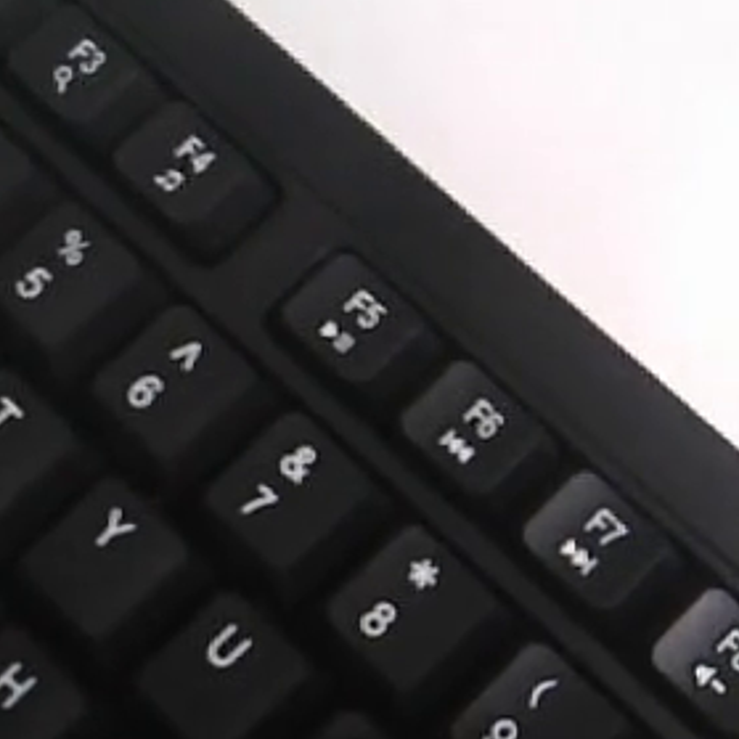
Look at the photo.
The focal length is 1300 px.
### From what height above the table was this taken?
The camera is at 6.2 in.

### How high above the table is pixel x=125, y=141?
It's 0.8 in up.

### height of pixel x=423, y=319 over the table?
Its height is 0.8 in.

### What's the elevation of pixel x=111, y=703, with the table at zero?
It's 0.7 in up.

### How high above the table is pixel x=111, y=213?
It's 0.7 in up.

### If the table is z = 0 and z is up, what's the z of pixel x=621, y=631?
Its height is 0.8 in.

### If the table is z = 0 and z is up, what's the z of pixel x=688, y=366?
Its height is 0.0 in.

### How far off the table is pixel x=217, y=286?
Its height is 0.7 in.

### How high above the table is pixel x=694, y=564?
It's 0.8 in up.

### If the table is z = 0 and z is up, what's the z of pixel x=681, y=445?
Its height is 0.8 in.

